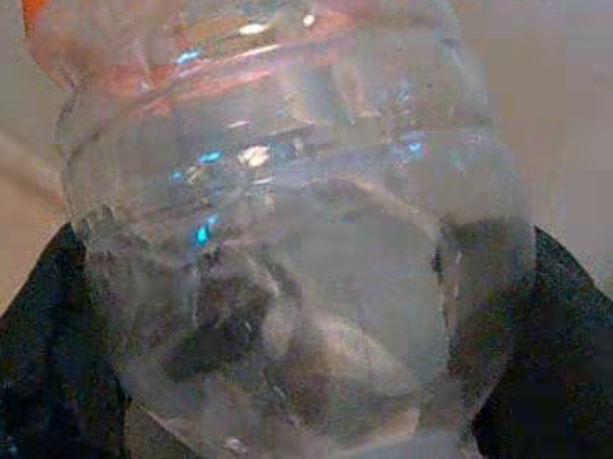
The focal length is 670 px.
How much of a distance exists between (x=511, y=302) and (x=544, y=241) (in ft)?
0.04

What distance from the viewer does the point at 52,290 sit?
0.233 ft

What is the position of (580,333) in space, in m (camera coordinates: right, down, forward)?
(0.027, 0.010, 0.069)

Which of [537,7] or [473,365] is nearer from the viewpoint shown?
[473,365]

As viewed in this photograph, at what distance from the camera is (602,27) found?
201 mm

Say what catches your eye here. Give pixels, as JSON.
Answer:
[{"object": "clear plastic bottle", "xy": [265, 198]}]

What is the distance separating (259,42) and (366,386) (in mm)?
36

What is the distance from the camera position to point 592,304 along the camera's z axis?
2.82 inches

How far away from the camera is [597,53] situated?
0.21m

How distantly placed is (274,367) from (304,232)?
14 mm

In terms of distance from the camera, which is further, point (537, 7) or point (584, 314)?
point (537, 7)

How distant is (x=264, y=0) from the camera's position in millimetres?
69

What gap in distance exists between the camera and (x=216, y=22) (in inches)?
2.70

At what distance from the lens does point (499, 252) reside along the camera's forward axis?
7.4 centimetres

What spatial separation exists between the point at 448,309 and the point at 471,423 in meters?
0.01

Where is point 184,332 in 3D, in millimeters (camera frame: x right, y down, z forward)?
(-13, 11, 71)

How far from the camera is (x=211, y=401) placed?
7.3cm
